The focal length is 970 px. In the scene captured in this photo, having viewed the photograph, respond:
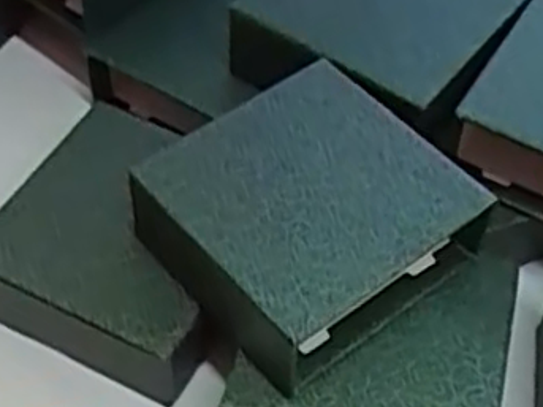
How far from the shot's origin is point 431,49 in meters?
0.379

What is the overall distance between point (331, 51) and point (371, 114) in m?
0.038

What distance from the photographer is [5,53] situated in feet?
1.516

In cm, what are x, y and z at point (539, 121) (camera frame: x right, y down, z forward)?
(9.8, -3.0, 35.5)

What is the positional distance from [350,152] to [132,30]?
15.0 cm

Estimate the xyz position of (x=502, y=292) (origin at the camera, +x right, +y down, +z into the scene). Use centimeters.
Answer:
(8.4, 3.2, 35.3)

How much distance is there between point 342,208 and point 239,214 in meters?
0.034

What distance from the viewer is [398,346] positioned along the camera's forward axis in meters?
0.335

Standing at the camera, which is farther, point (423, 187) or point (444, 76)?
point (444, 76)

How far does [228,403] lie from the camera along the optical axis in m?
0.318

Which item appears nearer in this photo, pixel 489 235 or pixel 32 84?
pixel 489 235

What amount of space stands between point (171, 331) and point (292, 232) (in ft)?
0.179

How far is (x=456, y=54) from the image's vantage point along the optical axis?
0.379 metres

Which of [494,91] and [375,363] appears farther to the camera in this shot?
[494,91]

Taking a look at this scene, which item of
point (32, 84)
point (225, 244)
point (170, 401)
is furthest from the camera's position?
point (32, 84)

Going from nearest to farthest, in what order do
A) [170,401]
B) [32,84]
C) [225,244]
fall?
[225,244]
[170,401]
[32,84]

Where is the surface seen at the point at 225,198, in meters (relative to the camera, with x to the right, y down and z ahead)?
(-0.015, -0.002, 0.325)

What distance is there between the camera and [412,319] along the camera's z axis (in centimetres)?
34.1

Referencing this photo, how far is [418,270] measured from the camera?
1.160 ft

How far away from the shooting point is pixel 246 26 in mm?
388

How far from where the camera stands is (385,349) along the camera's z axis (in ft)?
1.094

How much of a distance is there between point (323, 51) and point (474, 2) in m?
0.068

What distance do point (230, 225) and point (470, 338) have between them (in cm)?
9.4
